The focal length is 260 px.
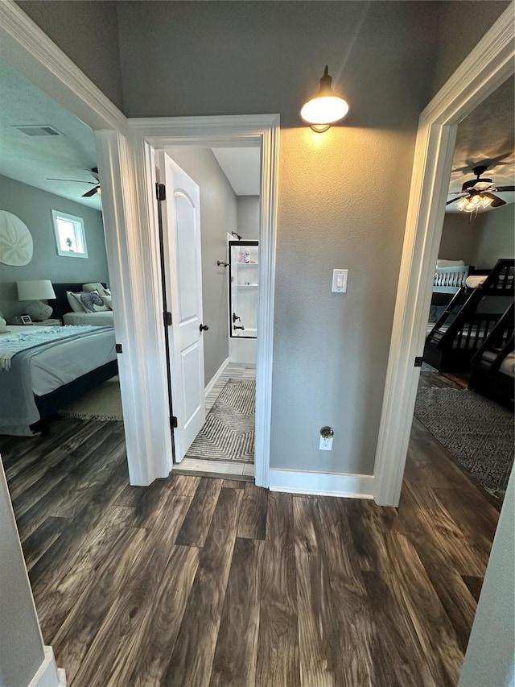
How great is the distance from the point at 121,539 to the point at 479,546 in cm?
189

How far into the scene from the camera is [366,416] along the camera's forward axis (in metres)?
1.58

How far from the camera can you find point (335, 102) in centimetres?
106

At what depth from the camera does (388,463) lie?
1527 mm

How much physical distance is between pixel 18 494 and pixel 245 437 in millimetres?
1549

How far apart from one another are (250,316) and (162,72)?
3236mm

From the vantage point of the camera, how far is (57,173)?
3537 mm

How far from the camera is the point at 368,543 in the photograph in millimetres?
1367

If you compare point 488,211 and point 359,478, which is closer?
point 359,478

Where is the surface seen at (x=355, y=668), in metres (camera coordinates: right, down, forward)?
(0.35, 1.15, 0.92)

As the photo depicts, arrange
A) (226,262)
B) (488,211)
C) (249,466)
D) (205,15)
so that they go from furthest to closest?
(488,211), (226,262), (249,466), (205,15)

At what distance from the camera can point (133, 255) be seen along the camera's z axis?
1.43 metres

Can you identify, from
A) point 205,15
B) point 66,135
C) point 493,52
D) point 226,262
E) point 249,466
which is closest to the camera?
point 493,52

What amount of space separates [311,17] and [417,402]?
3200 mm

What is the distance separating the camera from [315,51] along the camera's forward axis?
120 cm

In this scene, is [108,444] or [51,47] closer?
[51,47]

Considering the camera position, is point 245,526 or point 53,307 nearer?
point 245,526

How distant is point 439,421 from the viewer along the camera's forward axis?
8.47ft

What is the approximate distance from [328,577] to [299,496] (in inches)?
19.2

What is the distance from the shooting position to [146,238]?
4.80ft

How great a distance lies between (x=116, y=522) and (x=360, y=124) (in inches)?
96.5

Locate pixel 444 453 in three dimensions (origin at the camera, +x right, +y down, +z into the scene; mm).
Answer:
(1526, 899, 2109)

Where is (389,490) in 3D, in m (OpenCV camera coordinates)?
(0.80, 0.89, 1.57)
